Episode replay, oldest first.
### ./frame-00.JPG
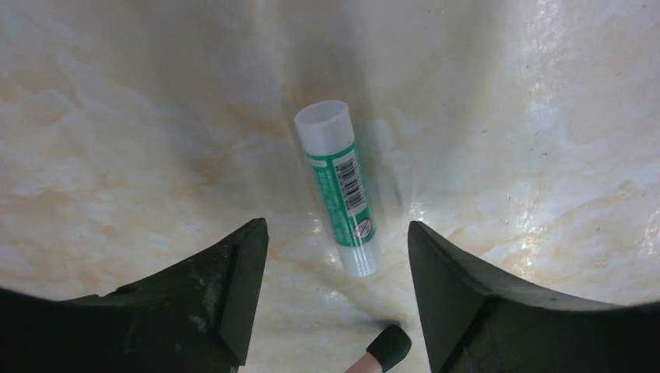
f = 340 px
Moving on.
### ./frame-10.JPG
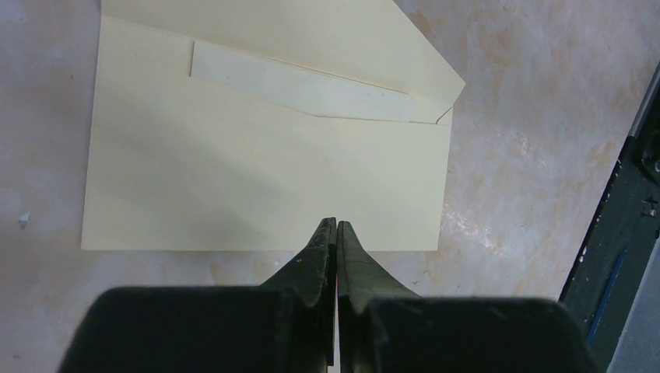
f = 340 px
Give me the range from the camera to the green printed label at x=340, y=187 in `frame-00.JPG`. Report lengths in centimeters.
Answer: 12.7 cm.
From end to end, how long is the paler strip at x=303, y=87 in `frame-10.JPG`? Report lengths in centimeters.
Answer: 14.2 cm.
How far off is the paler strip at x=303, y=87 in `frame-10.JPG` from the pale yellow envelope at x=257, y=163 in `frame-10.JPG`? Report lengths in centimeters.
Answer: 5.3 cm.
